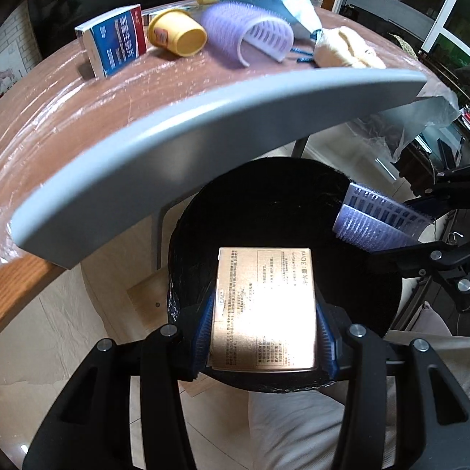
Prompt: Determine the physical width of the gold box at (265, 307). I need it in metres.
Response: 0.045 m.

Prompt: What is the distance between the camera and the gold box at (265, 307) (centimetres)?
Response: 9.5 cm.

